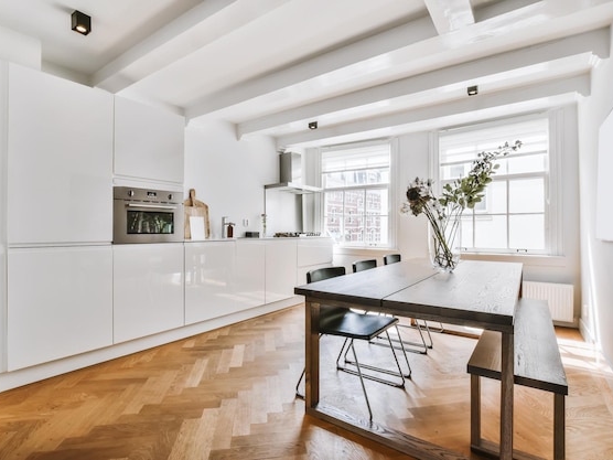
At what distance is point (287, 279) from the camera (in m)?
4.89

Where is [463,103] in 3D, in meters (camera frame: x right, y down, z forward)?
(1.92, -1.55, 4.04)

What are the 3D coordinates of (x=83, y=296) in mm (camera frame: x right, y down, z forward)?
(-1841, 546, 2773)

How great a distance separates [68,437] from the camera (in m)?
1.89

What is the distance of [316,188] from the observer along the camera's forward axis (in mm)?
5803

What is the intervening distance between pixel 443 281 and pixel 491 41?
2.14m

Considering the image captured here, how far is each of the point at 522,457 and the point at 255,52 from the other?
3465mm

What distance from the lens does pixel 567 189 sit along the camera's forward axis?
13.0 feet

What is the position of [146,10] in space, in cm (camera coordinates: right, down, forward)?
(-122, -166, 254)

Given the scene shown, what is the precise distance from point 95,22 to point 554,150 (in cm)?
495

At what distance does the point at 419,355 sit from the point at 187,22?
336 centimetres

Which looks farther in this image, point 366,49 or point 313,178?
point 313,178

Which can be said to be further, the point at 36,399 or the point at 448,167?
the point at 448,167

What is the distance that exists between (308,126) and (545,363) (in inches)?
164

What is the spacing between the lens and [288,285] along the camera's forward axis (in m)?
4.90

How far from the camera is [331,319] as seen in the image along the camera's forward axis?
2.51m

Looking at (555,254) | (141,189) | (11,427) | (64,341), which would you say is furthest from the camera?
(555,254)

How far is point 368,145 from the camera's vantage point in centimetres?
552

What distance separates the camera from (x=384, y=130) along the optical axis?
188 inches

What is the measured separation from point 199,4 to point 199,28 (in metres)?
0.15

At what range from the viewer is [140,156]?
10.7ft

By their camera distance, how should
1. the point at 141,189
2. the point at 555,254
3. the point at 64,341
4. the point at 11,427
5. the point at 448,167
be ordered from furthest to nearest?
1. the point at 448,167
2. the point at 555,254
3. the point at 141,189
4. the point at 64,341
5. the point at 11,427
